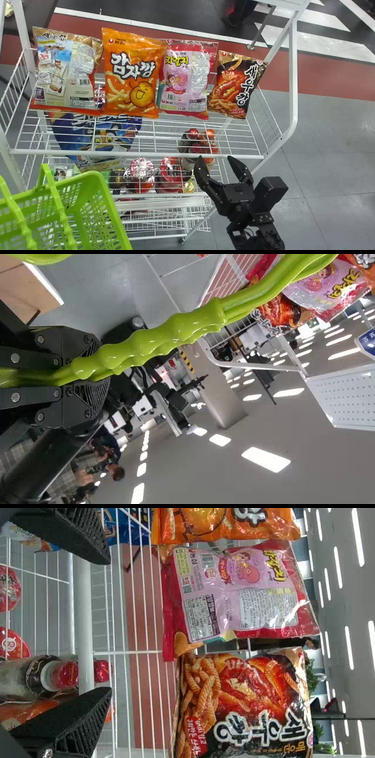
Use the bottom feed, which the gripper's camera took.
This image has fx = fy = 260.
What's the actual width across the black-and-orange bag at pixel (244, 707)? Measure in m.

0.128 m, roughly.

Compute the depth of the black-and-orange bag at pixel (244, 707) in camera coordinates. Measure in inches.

Roughly 13.7 in from the viewpoint.

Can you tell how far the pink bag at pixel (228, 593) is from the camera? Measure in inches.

13.6 in or so.

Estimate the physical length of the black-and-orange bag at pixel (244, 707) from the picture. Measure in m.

I'd say 0.192 m.

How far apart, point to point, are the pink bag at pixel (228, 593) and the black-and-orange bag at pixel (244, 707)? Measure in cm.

The distance is about 15.5 cm.

